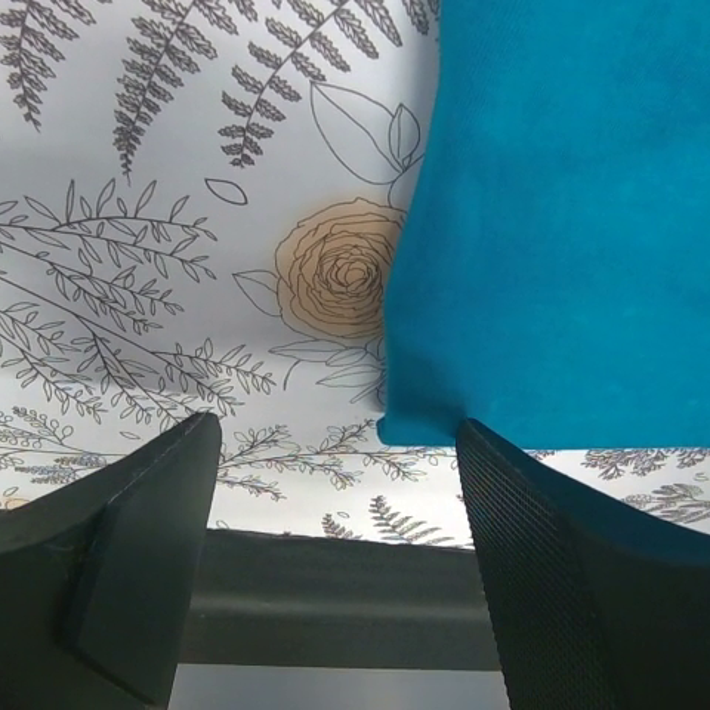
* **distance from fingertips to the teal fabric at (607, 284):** 3.0 inches
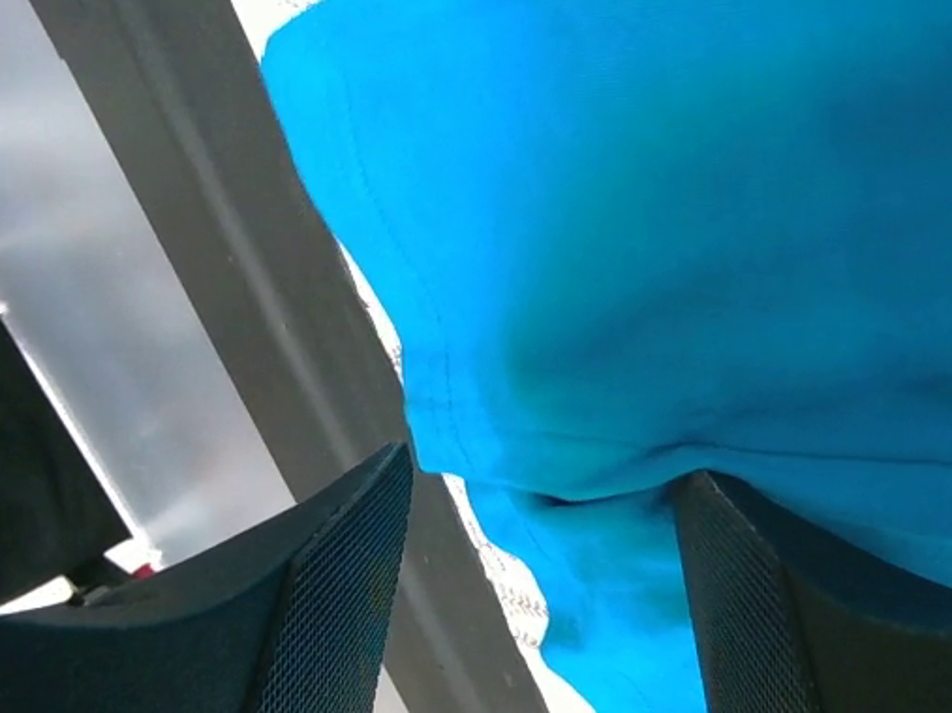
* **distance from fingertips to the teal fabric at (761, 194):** 2.6 inches
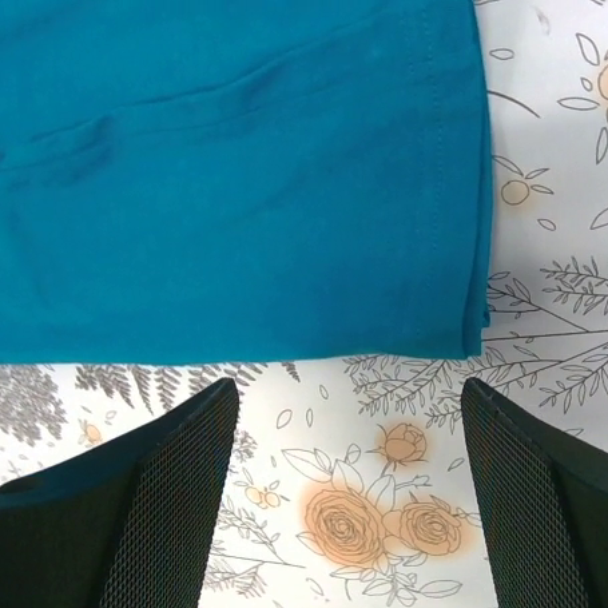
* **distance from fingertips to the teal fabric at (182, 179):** 4.8 inches
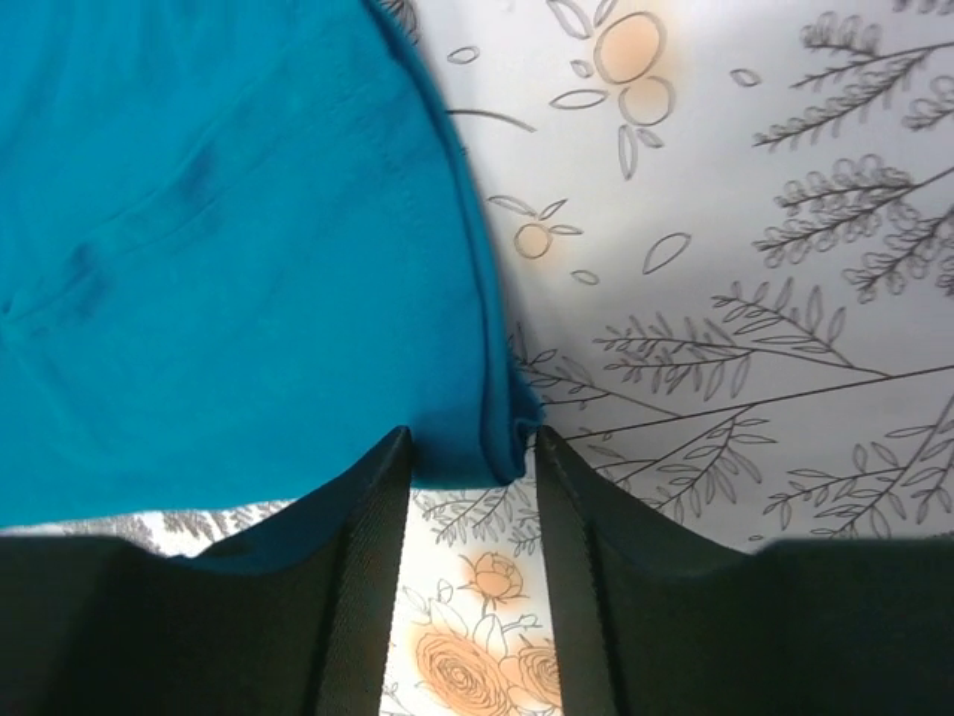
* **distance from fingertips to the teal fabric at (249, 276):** 3.3 inches
